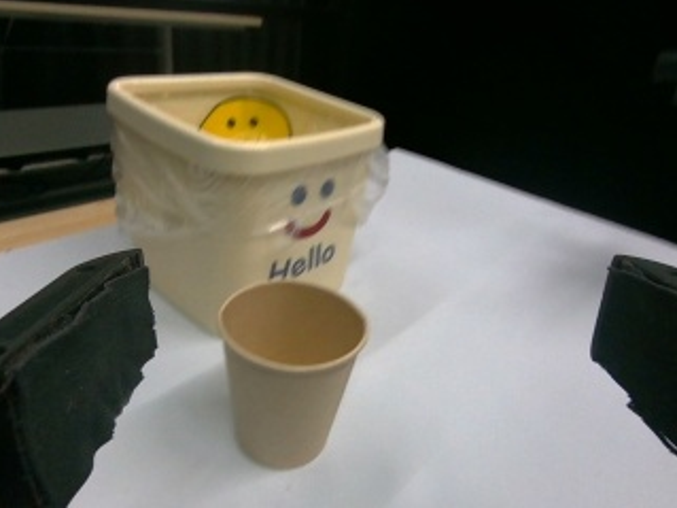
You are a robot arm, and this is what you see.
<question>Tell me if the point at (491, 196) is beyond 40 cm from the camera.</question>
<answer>Yes</answer>
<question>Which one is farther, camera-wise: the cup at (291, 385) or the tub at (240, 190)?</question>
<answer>The more distant is the tub.</answer>
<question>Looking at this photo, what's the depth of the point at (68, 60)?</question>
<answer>The camera is 171 cm from the point at (68, 60).</answer>
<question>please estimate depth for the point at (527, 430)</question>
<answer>It's roughly 30 cm from the lens.</answer>
